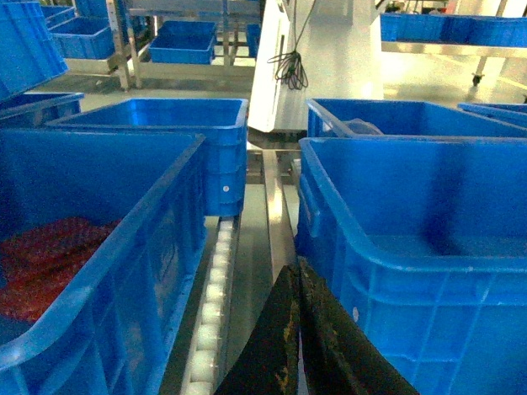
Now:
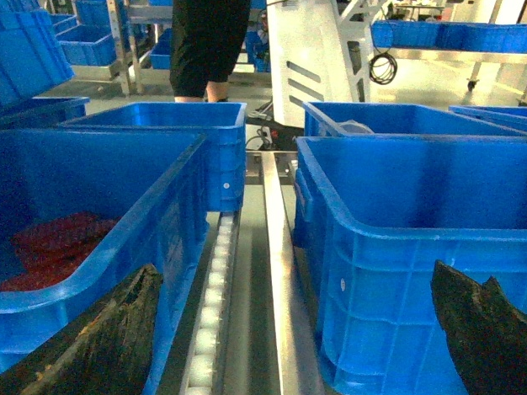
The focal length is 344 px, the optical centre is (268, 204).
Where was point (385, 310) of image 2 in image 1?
[404, 346]
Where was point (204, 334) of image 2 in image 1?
[201, 357]
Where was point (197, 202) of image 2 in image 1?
[194, 208]
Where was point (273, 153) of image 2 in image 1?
[275, 152]
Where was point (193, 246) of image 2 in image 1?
[189, 256]
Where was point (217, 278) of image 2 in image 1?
[216, 290]
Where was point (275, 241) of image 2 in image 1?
[277, 250]
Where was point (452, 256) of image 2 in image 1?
[485, 288]
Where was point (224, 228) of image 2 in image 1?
[223, 234]
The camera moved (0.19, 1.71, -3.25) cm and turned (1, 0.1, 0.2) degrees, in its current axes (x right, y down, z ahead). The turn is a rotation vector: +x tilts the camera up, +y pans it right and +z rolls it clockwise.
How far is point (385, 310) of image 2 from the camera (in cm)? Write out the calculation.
Same point in image 1: (404, 346)
Lens distortion: small
With the camera's turn undone = (404, 346) rotated by (-1, -0.1, -0.2) degrees = (405, 352)
Parallax in y = 352 − 310 = 42 px
Pixels from centre = 352 − 204 = 148 px
Depth = (focal length × move down − pixels from centre × move ahead) ÷ parallax = (344 × 1.71 − 148 × (-3.25)) ÷ 42 = (588.24 − (-481)) ÷ 42 = 1069.24 ÷ 42 = 25.5 cm
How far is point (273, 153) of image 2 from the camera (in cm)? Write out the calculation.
Same point in image 1: (275, 152)
Lens distortion: small
With the camera's turn undone = (275, 152) rotated by (-1, -0.1, -0.2) degrees = (274, 158)
Parallax in y = 158 − 153 = 5 px, too small to triangulate
Depth ≈ 92.7 cm
